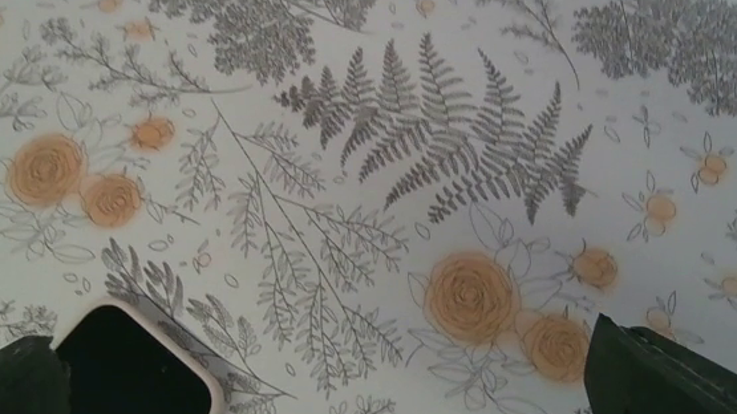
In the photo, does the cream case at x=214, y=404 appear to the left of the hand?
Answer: yep
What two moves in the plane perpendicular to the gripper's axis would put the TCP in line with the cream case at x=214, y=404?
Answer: Left: 0.049 meters and down: 0.111 meters.
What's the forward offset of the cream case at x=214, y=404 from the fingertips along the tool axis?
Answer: Approx. 0.089 meters.
